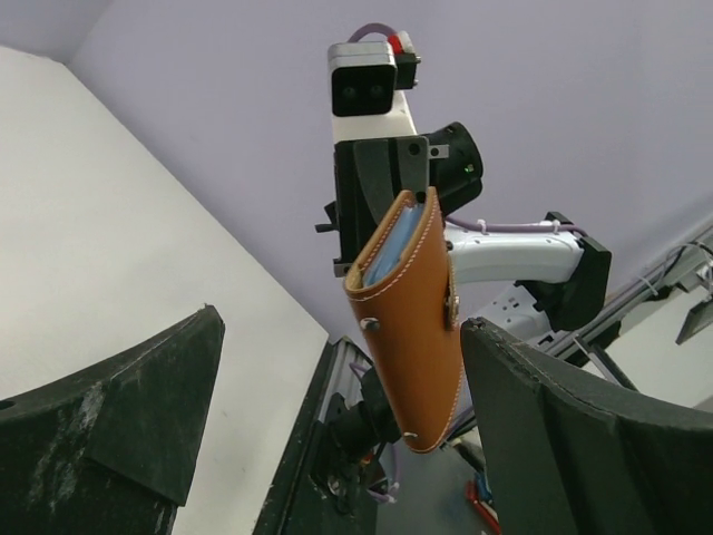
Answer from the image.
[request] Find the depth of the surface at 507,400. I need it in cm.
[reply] Depth: 10.5cm.
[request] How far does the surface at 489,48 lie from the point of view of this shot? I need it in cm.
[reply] 74.8cm from the camera.
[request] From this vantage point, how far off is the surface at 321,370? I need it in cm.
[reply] It's roughly 74.9cm from the lens.
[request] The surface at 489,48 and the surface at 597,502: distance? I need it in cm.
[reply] Estimated: 82.3cm.
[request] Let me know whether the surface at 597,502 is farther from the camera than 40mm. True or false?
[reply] true
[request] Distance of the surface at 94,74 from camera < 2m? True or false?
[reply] true
